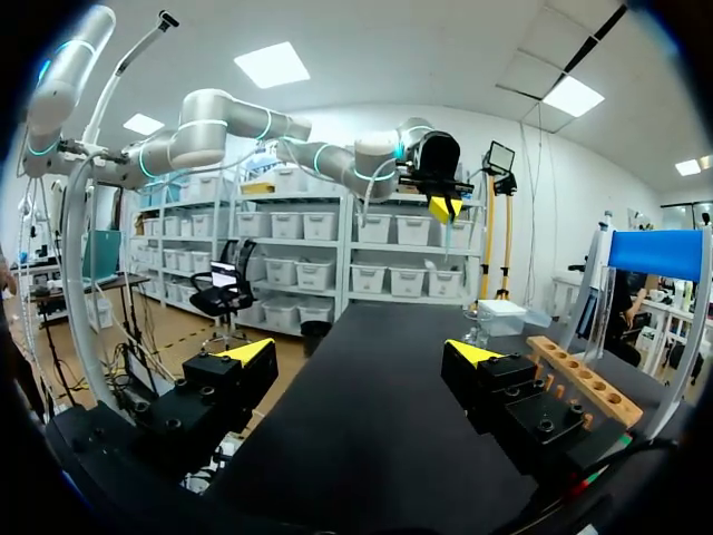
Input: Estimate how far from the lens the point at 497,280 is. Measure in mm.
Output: About 2202mm.
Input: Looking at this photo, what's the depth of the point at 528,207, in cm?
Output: Its depth is about 214.5cm.
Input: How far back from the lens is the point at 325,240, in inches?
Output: Somewhere near 77.9in.
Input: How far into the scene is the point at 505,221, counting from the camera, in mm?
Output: About 2170mm.
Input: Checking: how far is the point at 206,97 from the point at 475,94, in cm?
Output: I'd say 256.0cm.
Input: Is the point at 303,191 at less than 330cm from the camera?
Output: yes
